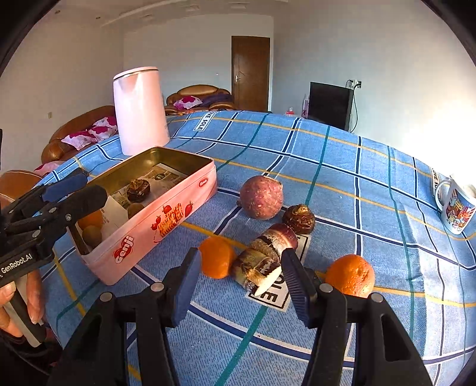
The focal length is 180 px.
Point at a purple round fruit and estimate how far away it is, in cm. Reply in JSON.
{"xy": [262, 197], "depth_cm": 18.7}
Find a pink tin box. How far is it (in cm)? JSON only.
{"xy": [166, 219], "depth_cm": 18.6}
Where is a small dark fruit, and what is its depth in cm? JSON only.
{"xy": [299, 218], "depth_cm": 18.7}
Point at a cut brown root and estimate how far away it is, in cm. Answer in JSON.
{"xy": [265, 258], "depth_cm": 13.6}
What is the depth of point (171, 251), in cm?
17.4
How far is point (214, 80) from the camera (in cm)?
340.5
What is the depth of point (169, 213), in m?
0.19
